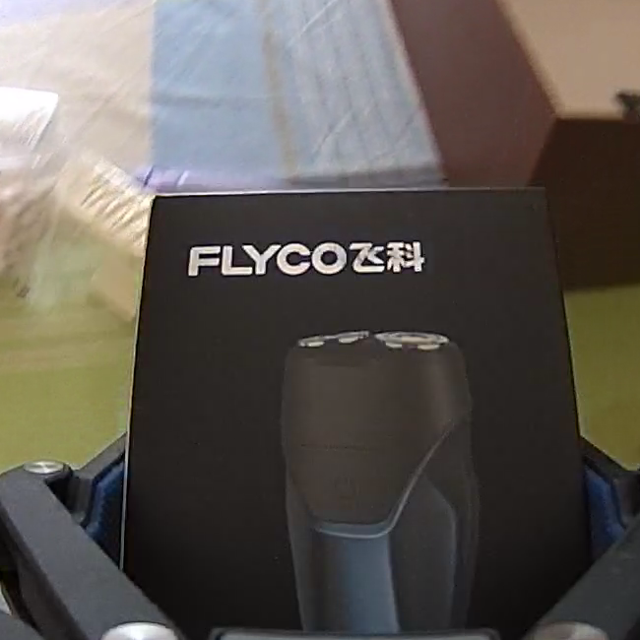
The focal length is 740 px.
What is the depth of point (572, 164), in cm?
26.5
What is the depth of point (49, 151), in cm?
34.7
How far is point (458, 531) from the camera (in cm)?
10.9
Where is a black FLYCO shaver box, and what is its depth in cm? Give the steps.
Pixel: (356, 416)
Opposite edges: (131, 410), (575, 416)
Apparent span = √((575 - 131)² + (416 - 410)²) = 444 px
True span ≈ 7.6 cm
Distance = focal length × true span / apparent span = 740 × 7.6 / 444 = 12.7 cm
